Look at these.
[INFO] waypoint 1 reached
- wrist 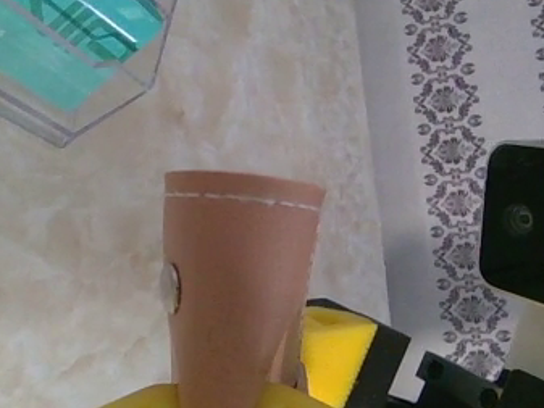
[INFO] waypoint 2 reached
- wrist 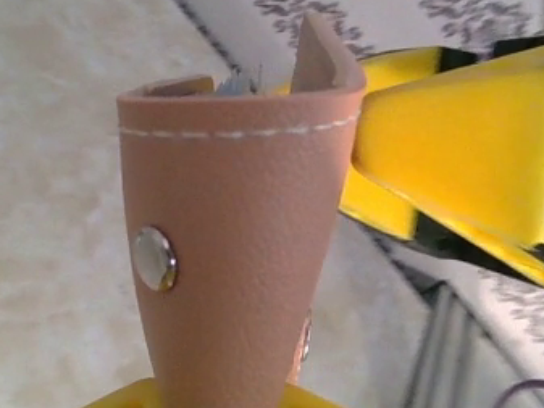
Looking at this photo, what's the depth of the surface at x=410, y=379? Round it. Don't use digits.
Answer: fifty-eight centimetres
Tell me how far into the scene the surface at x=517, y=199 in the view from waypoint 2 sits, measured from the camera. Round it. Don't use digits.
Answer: eleven centimetres
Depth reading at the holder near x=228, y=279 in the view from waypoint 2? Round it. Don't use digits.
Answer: six centimetres
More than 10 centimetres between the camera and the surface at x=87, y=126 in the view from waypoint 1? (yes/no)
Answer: yes
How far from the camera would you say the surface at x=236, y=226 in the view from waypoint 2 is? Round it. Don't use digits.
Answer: six centimetres
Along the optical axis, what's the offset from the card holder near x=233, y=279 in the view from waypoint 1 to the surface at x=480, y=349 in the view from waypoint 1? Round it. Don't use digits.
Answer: sixty-five centimetres
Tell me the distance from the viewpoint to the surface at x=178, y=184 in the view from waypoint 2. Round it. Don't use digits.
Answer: six centimetres
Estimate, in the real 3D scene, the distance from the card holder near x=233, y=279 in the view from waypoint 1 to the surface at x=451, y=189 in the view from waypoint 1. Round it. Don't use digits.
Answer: seventy centimetres
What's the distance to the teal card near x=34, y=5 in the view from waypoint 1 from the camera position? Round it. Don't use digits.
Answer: twenty-one centimetres
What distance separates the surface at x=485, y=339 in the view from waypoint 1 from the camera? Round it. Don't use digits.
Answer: seventy-three centimetres
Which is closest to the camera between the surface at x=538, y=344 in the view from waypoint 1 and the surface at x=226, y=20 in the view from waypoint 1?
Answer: the surface at x=538, y=344 in the view from waypoint 1
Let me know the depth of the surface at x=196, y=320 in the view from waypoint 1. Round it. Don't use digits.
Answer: eight centimetres
